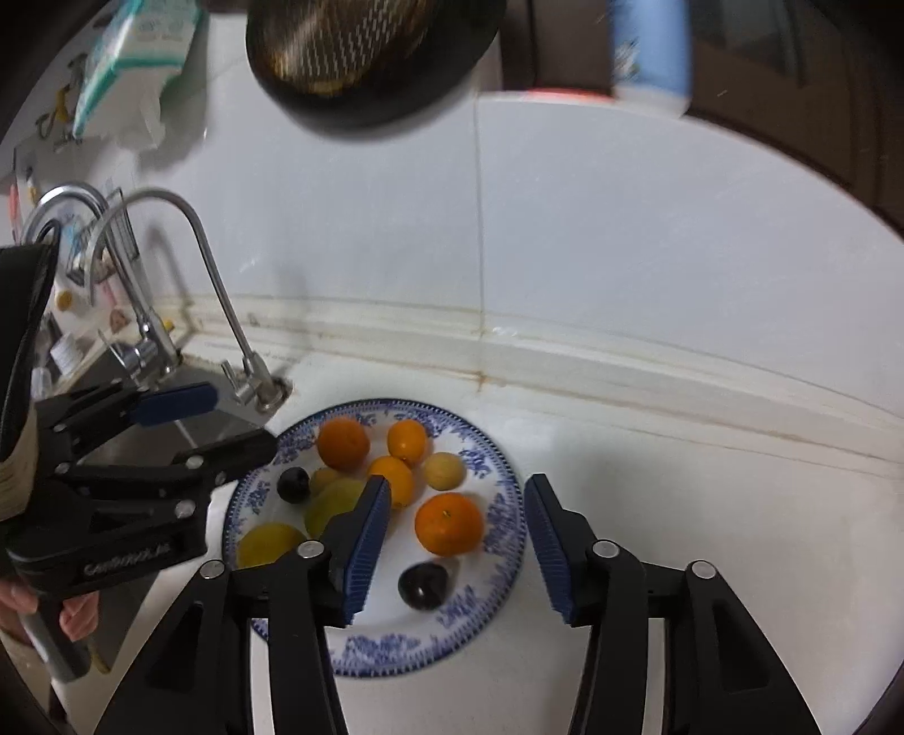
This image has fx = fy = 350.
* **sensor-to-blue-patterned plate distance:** 0.156 m.
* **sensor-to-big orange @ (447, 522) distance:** 0.189 m.
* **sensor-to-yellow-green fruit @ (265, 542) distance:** 0.167 m.
